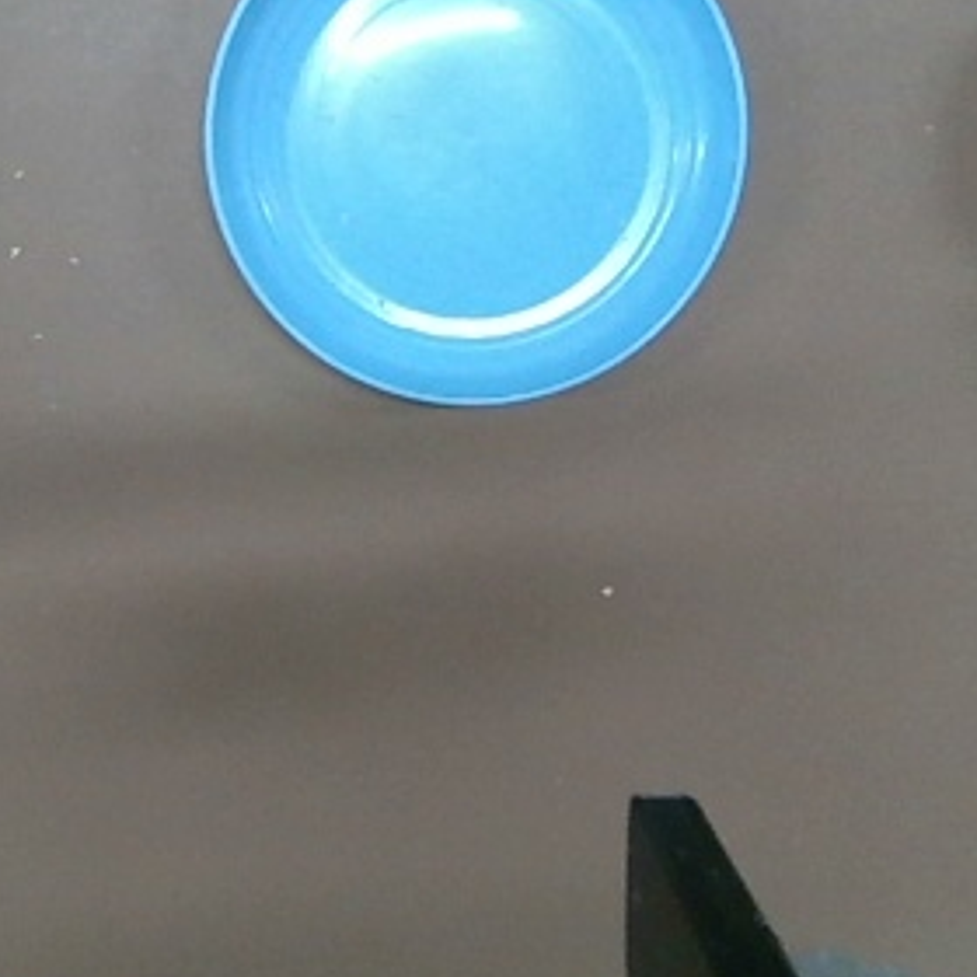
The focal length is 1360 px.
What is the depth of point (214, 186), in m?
0.49
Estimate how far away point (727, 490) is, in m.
0.54
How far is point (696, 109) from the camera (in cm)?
50.2
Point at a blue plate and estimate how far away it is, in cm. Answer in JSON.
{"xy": [483, 106], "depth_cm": 50.8}
